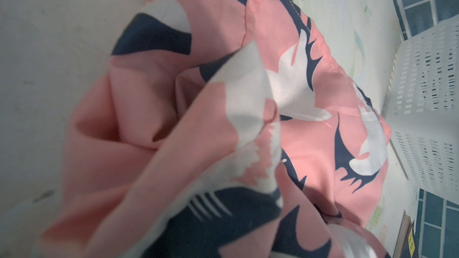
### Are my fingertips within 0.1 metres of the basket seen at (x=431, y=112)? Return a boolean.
False

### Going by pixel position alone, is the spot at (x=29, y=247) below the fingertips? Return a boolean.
True

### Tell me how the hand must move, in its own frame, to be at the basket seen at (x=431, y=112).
Right: 0.294 metres / down: 0.023 metres / forward: 0.160 metres

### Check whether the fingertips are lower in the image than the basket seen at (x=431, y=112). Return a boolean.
True

